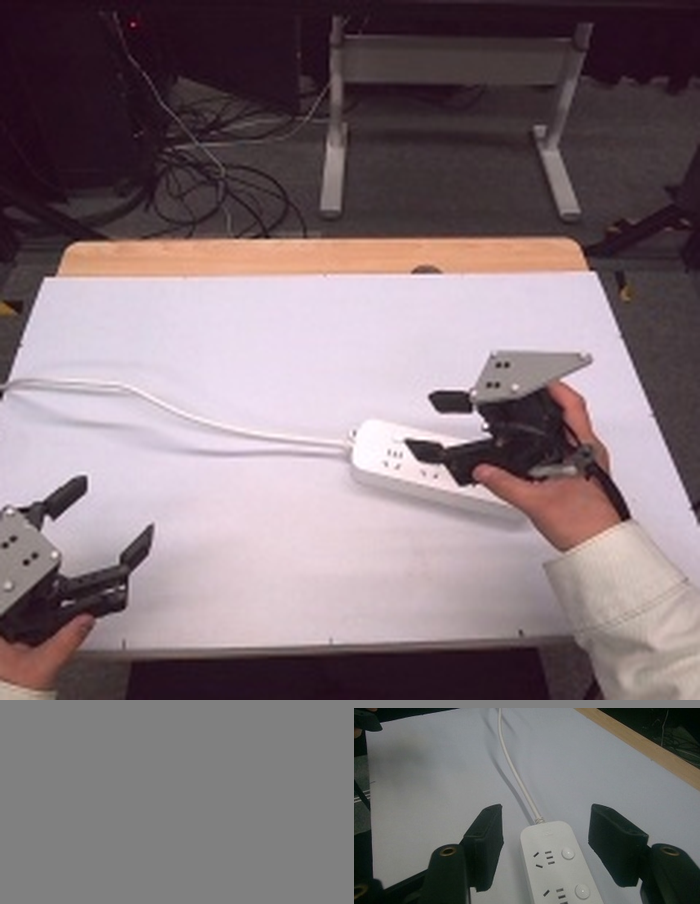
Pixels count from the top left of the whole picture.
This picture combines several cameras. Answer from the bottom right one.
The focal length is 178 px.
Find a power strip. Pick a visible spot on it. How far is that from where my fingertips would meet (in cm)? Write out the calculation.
Where the fingertips would meet: pixel (540, 819), depth ≈ 11.2 cm
Power strip: pixel (555, 867), depth ≈ 19.0 cm
Ahead = object depth - fingertip depth = 19.0 - 11.2 = 7.8 cm
Right of the fingertips ≈ 2.3 cm
Down from the fingertips ≈ 5.7 cm
Distance = √(ahead² + right² + down²) = √(7.8² + 2.3² + 5.7²) = 9.9 cm
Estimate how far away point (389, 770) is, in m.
0.321
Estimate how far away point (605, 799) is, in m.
0.292
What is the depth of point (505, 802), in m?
0.283
